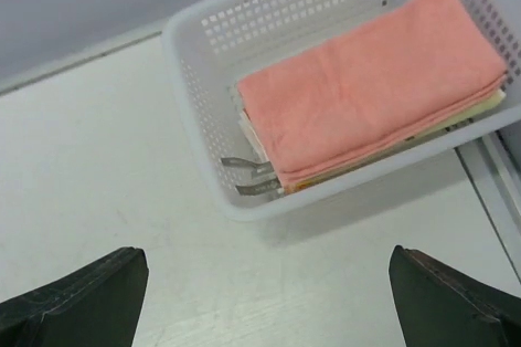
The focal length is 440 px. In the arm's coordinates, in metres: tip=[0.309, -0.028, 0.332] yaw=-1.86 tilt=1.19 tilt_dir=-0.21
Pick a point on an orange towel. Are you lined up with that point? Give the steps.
Orange towel: at (338, 103)
Where the gripper would land if lowered vertically: (319, 309)
Error right in the picture ≈ 0.030 m
Error up in the picture ≈ 0.201 m
Picture right, in the arm's axes = (cos(yaw), sin(yaw)) = (cos(-1.86), sin(-1.86)) = (-0.285, -0.958)
Picture up, in the arm's axes = (-sin(yaw), cos(yaw)) = (0.958, -0.285)
Move = error right * picture right + error up * picture up = 0.030 * (-0.285, -0.958) + 0.201 * (0.958, -0.285) = (0.184, -0.086) m
Goal = tip + move = (0.309, -0.028) + (0.184, -0.086) = (0.493, -0.114) m
Length of the move = sqrt(0.184^2 + (-0.086)^2) = 0.203 m
Lined up (within 0.02 m)? 0.203 >= 0.02, so no
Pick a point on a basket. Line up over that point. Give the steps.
Basket: at (262, 21)
Where the gripper would land if lowered vertically: (319, 309)
Error right in the picture ≈ -0.054 m
Error up in the picture ≈ 0.332 m
Picture right, in the arm's axes = (cos(yaw), sin(yaw)) = (cos(-1.86), sin(-1.86)) = (-0.285, -0.958)
Picture up, in the arm's axes = (-sin(yaw), cos(yaw)) = (0.958, -0.285)
Move = error right * picture right + error up * picture up = -0.054 * (-0.285, -0.958) + 0.332 * (0.958, -0.285) = (0.333, -0.043) m
Goal = tip + move = (0.309, -0.028) + (0.333, -0.043) = (0.642, -0.071) m
Length of the move = sqrt(0.333^2 + (-0.043)^2) = 0.336 m
Lined up before moving (within 0.02 m)? 0.336 >= 0.02, so no
